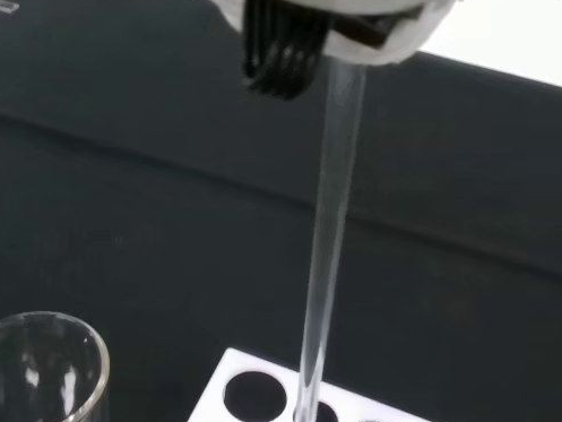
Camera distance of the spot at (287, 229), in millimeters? 554
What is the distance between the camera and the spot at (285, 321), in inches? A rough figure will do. 19
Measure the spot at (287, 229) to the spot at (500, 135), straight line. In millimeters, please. 281
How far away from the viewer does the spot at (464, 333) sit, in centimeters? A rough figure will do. 49
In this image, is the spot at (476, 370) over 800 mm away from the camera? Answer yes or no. No.
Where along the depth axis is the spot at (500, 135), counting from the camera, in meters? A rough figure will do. 0.70
